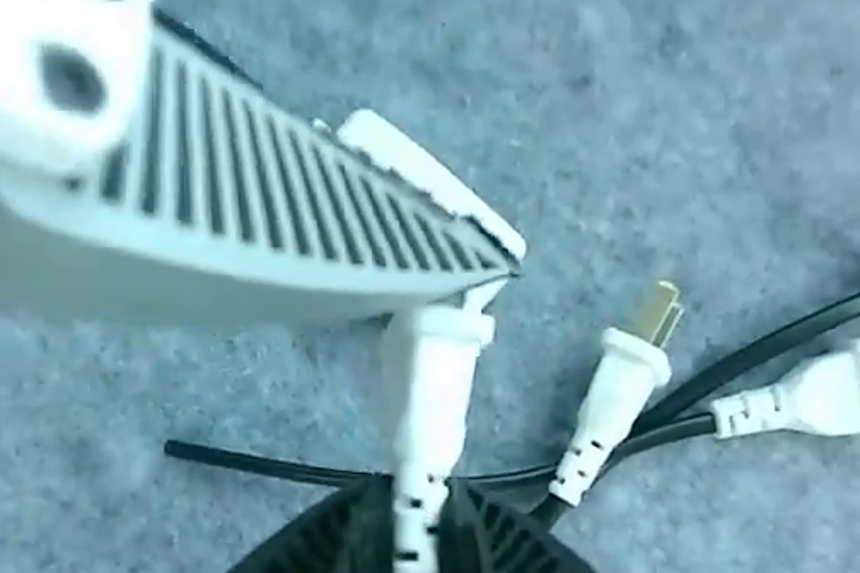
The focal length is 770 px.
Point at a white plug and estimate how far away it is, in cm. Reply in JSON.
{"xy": [835, 394], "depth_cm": 17.4}
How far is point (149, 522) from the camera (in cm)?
18.1
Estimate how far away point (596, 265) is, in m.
0.19
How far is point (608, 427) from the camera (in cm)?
16.9
